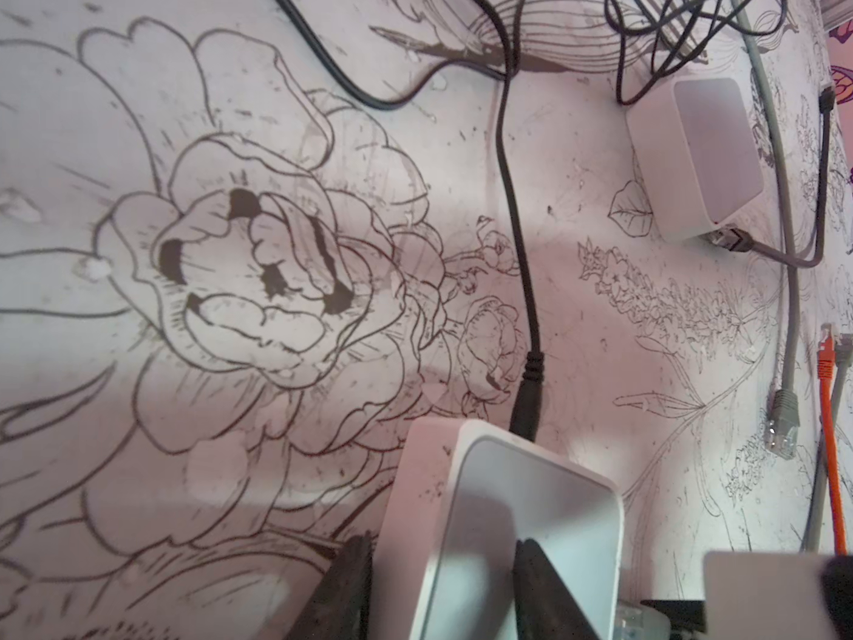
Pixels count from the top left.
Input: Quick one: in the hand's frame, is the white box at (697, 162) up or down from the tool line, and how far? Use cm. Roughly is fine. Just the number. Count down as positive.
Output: -7
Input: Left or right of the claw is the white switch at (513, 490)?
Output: right
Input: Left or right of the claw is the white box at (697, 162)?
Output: right
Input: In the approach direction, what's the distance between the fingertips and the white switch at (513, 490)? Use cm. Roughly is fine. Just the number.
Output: 1
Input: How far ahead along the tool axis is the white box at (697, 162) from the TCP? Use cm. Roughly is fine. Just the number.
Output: 14
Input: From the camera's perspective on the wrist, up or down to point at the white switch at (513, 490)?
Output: up
